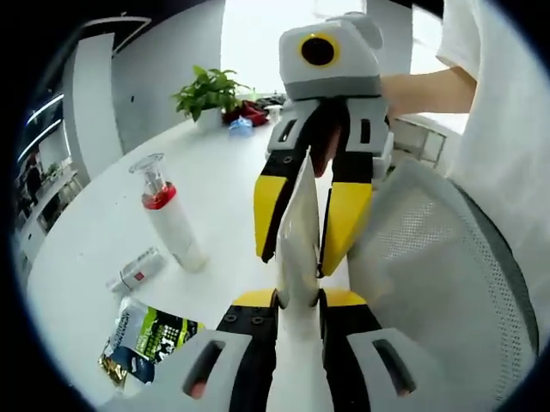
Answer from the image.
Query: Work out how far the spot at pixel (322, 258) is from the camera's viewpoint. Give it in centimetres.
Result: Roughly 8.9 centimetres from the viewpoint.
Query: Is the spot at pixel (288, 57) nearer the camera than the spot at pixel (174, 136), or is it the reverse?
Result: The closer one is the spot at pixel (288, 57).
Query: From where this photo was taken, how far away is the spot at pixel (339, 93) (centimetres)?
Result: The spot at pixel (339, 93) sits about 11.6 centimetres away.
